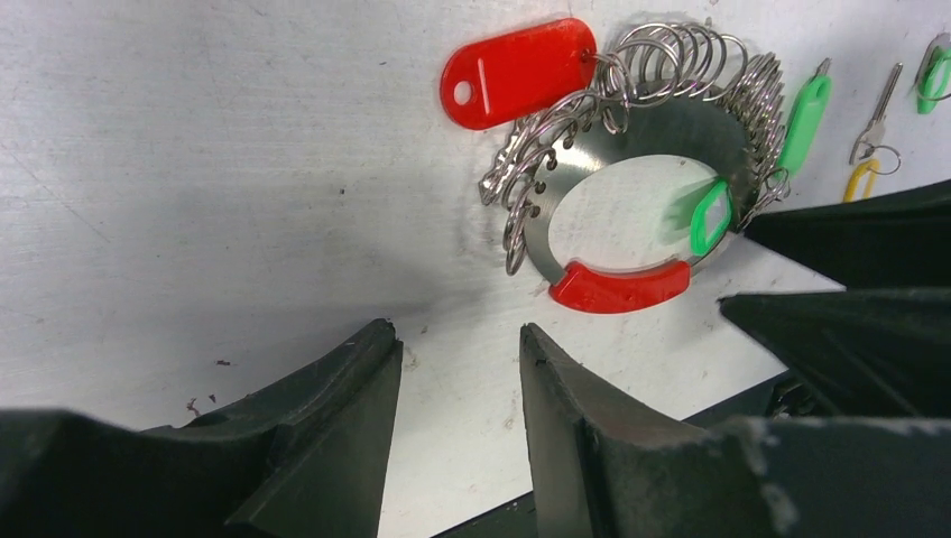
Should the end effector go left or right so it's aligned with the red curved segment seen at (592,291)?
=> right
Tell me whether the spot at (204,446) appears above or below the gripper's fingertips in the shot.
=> below
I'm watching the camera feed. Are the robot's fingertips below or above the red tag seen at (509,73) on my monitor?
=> below
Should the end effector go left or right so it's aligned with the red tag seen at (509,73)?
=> right
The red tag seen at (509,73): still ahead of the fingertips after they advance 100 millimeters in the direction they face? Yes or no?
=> no
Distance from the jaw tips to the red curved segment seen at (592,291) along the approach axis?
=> 35 millimeters
